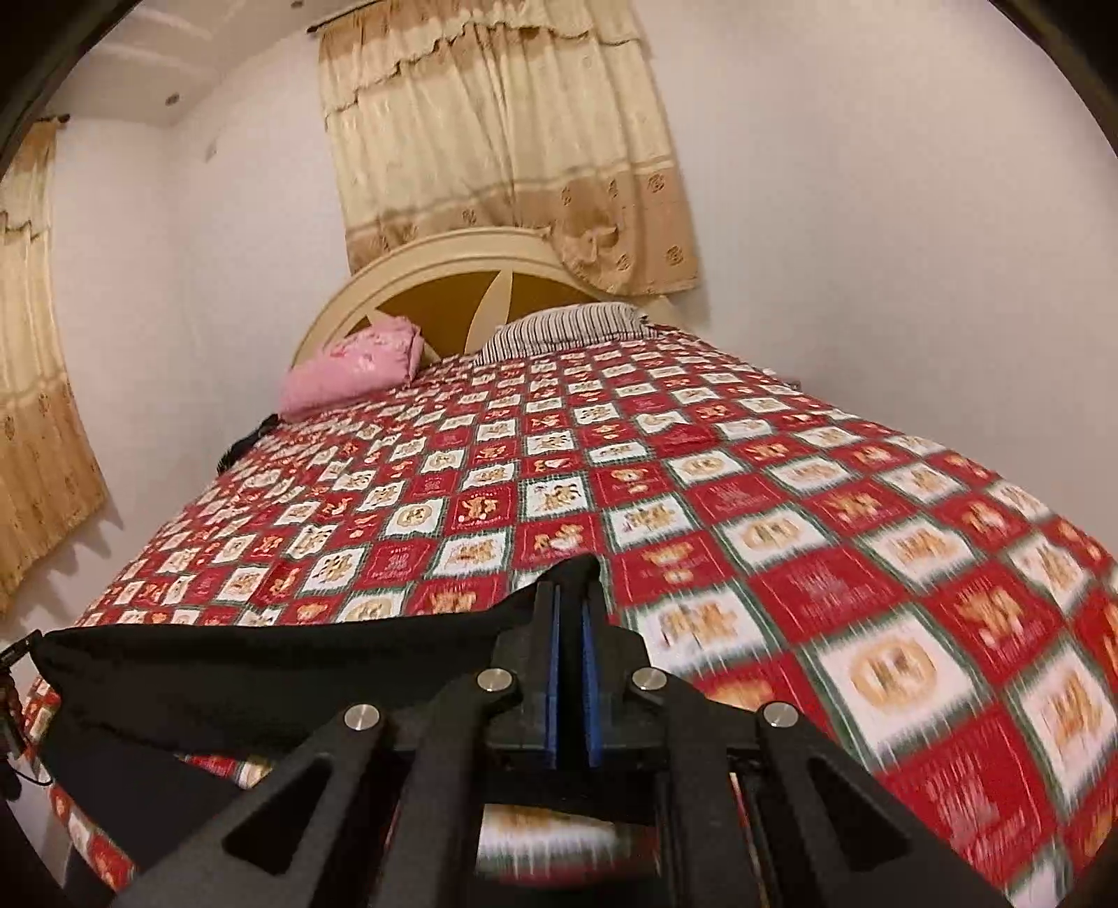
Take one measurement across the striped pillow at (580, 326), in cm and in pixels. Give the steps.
True size ≈ 58.5 cm
Endpoints: (486, 342), (645, 315)
Size in the image = √((645 − 486)² + (342 − 315)²) = 161 px
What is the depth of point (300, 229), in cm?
148.2
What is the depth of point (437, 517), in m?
0.531
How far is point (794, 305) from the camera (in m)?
1.676
